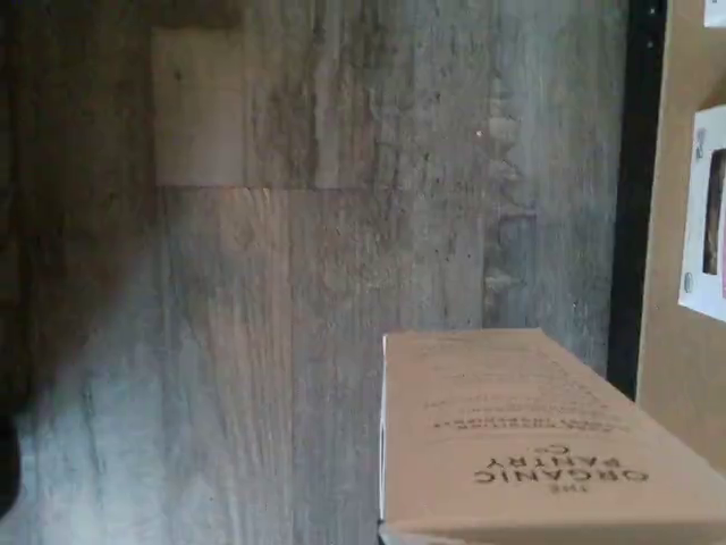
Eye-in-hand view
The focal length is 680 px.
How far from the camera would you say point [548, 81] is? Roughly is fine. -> 489 millimetres
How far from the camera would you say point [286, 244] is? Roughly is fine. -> 502 millimetres
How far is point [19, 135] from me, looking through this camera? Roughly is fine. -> 490 millimetres
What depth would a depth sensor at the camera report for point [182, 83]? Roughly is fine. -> 486 millimetres
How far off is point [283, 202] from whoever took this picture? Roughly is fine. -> 498 millimetres
